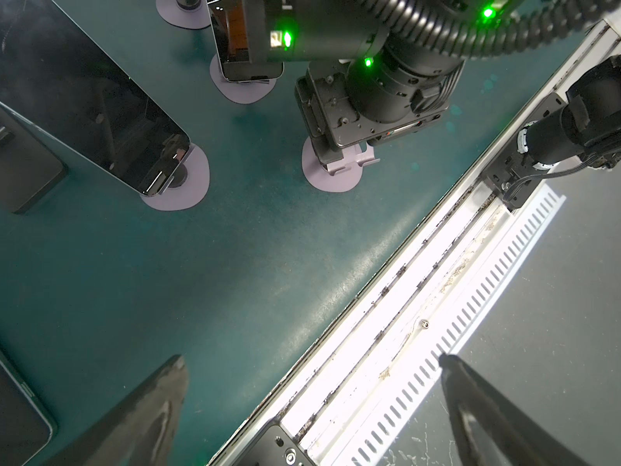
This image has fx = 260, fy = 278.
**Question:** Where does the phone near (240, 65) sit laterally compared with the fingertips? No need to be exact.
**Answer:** Left 3 in.

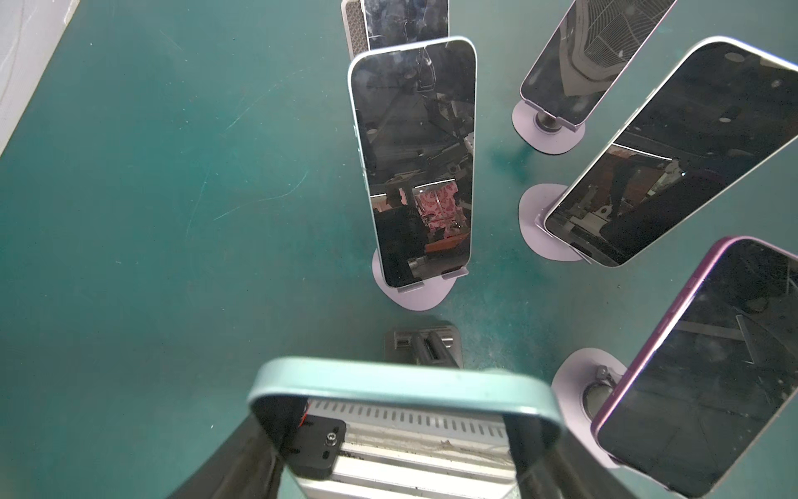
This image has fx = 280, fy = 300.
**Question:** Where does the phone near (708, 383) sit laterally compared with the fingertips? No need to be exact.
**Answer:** Right 7 in.

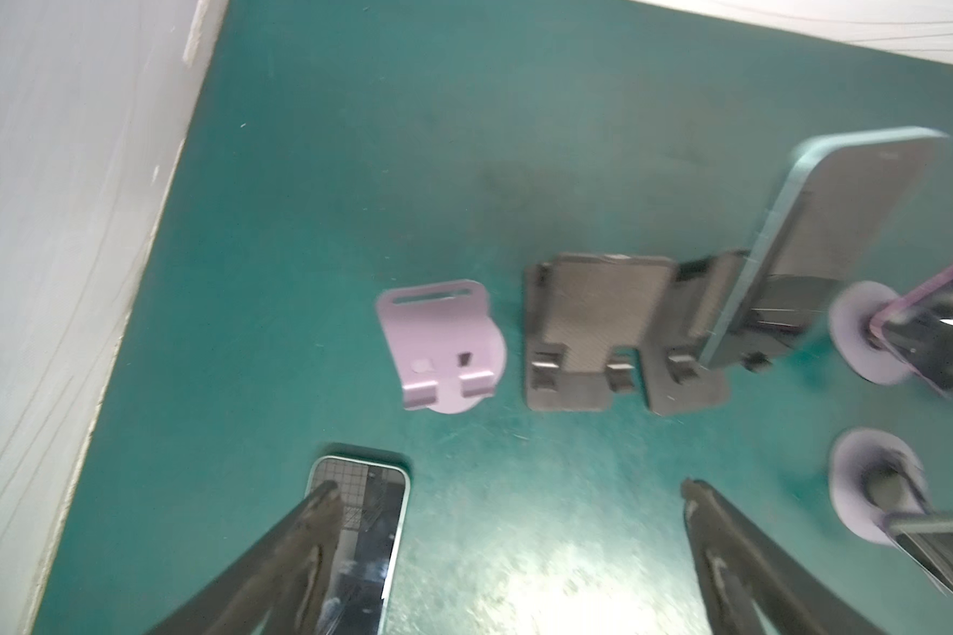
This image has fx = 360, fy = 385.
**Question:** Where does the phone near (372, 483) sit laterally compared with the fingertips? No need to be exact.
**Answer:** Left 4 in.

